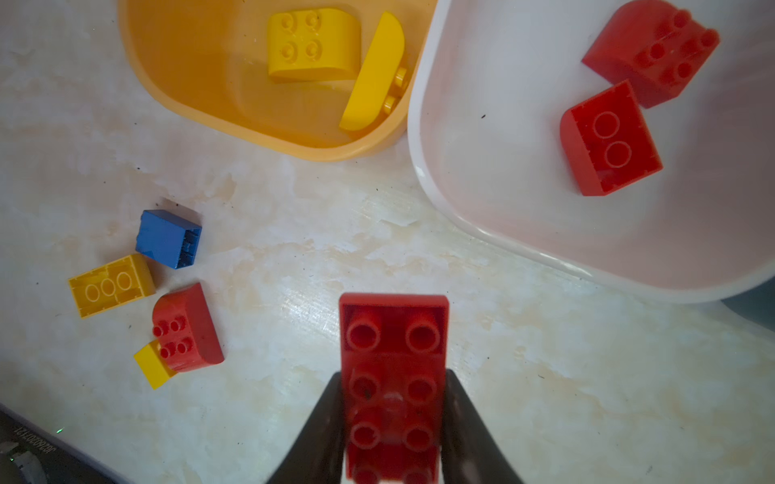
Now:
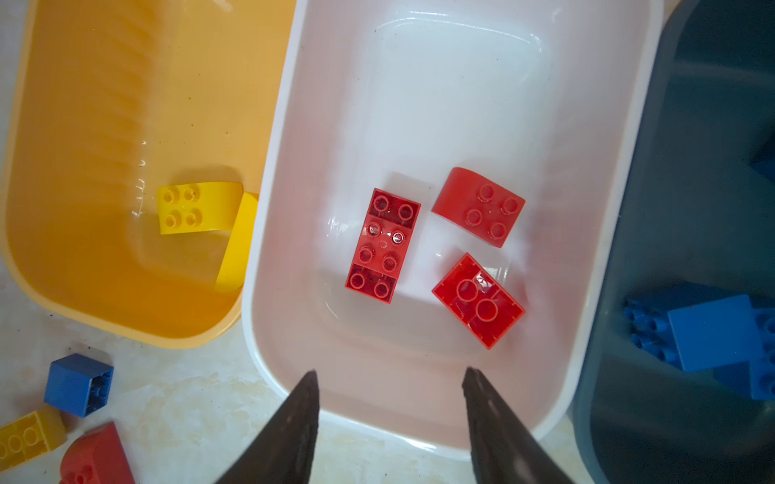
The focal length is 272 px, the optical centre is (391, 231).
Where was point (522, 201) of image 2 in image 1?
[718, 38]
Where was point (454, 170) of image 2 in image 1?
[629, 4]
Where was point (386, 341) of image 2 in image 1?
[510, 212]
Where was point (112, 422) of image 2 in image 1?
[198, 283]
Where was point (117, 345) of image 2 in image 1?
[206, 204]
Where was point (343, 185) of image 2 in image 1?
[481, 28]
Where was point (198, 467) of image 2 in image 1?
[285, 334]
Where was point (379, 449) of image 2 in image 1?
[484, 330]
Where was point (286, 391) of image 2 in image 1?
[453, 203]
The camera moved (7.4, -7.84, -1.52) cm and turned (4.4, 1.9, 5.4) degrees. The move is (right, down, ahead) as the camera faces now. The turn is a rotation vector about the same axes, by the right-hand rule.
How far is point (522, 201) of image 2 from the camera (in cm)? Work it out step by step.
Match in image 1: (718, 38)
Lens distortion: small, but non-square pixels can throw off triangulation
Depth by eye ≈ 16.6 cm
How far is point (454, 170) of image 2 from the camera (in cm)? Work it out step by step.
Match in image 1: (629, 4)
Lens distortion: small, but non-square pixels can throw off triangulation
Depth by eye ≈ 18.0 cm
